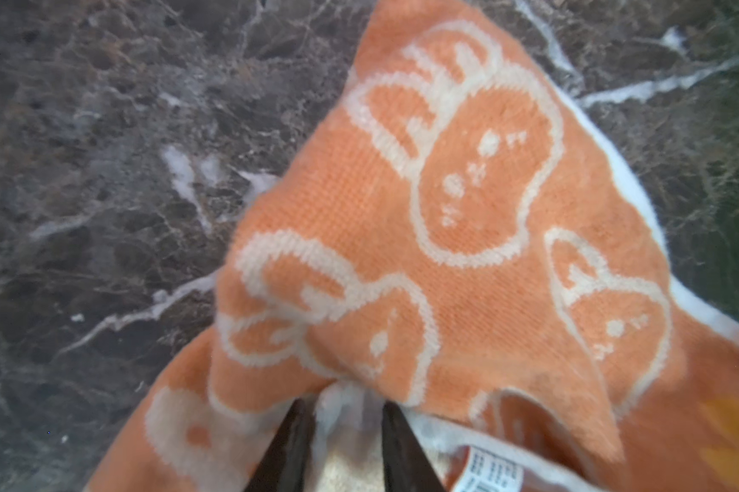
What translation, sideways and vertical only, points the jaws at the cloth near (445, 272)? Right by 2.7 cm, then up by 5.1 cm
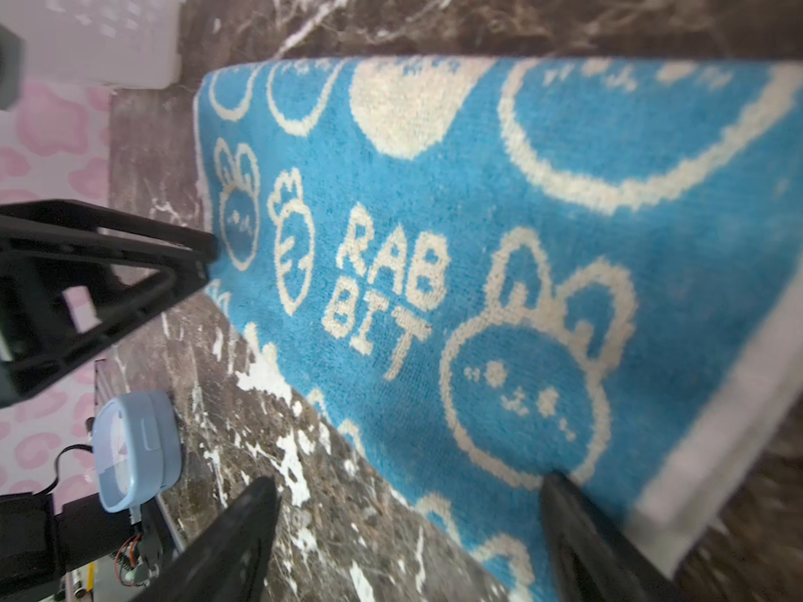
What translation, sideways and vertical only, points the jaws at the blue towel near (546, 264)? Right by 3.8 cm, then up by 5.5 cm
